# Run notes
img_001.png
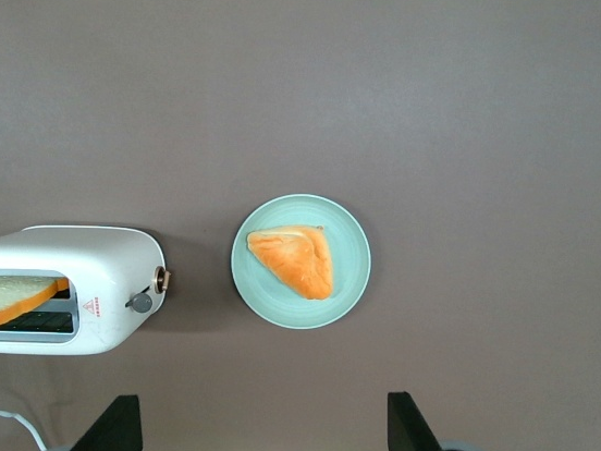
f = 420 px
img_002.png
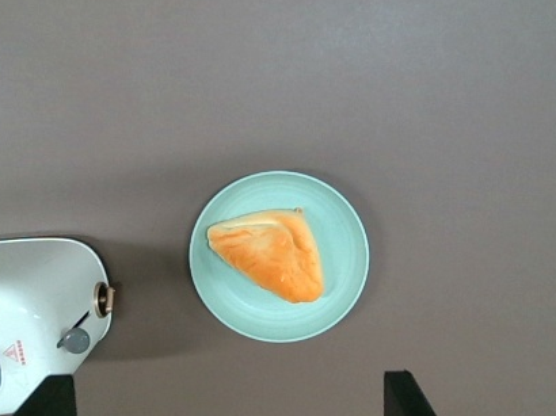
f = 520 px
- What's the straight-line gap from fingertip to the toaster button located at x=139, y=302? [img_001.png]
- 38.2 cm.
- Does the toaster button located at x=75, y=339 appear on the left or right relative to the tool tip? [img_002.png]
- Left.
